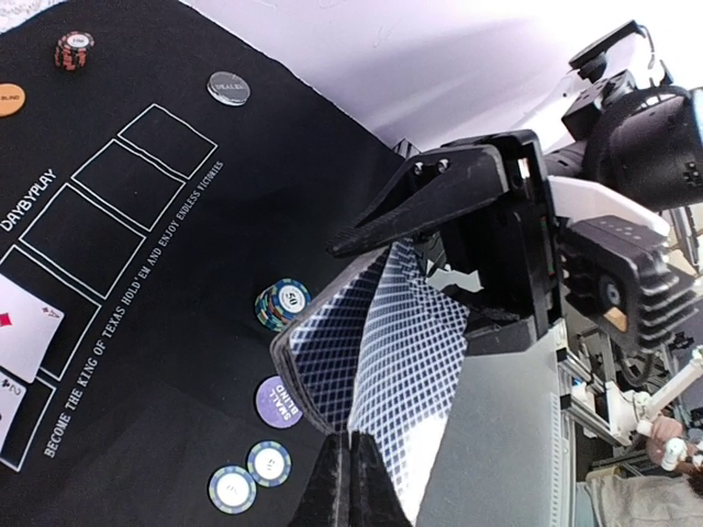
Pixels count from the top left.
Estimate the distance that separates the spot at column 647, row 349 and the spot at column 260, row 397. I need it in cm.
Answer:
28.6 centimetres.
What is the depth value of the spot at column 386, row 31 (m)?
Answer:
0.552 metres.
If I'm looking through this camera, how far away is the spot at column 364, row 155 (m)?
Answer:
0.573 metres.
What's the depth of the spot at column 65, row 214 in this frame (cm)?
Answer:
25.9 centimetres.
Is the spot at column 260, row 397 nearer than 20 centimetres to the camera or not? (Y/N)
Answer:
N.
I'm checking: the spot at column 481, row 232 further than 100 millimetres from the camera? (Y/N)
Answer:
Y.
